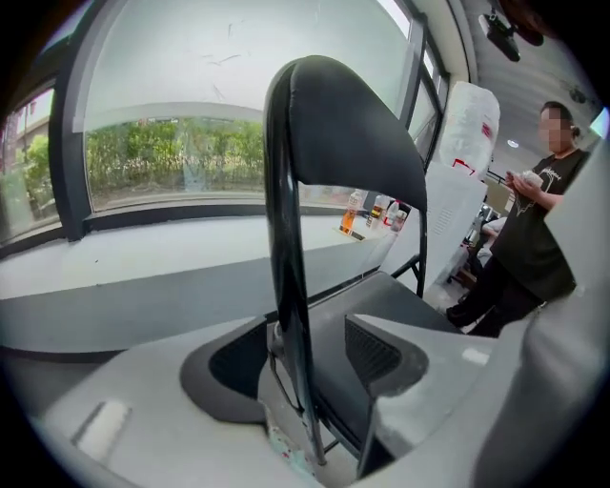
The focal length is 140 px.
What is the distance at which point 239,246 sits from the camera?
0.384 metres

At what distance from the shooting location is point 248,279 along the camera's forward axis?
0.371 meters

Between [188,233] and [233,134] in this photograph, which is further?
[233,134]

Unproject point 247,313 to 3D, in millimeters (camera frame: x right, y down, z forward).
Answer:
(-198, 228, 438)

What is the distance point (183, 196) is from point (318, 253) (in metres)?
0.566

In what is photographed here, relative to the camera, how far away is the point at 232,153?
0.472 meters

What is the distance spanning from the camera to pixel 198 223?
1.390 feet

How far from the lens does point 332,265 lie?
60.5 centimetres

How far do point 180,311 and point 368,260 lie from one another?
88.5 centimetres

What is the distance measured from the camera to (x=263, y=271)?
1.270ft

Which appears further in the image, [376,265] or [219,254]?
[376,265]

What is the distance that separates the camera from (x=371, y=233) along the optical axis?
75.7cm

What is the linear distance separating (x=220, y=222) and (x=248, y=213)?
0.126 m

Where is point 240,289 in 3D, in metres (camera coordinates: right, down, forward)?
(-0.183, 0.123, 0.372)

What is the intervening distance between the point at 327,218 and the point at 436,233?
54.2 cm

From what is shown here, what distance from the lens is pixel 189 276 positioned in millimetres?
267

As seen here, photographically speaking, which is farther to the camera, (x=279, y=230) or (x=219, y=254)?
(x=219, y=254)

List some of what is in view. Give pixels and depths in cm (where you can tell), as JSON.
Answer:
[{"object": "black frame tube", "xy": [285, 287], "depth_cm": 9.2}, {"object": "backrest", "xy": [353, 133]}]
